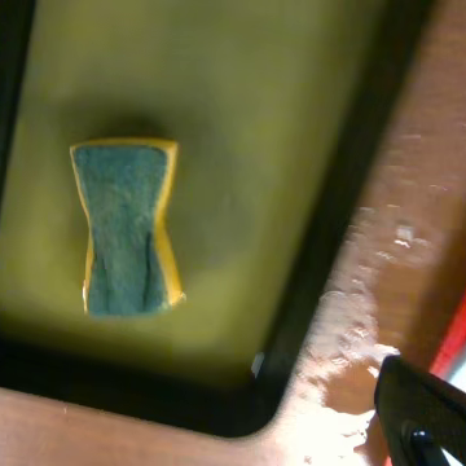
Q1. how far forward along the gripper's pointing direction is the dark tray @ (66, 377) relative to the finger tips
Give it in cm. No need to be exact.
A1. 12

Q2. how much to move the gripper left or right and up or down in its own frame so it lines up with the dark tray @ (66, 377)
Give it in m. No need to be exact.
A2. left by 0.06 / down by 0.12

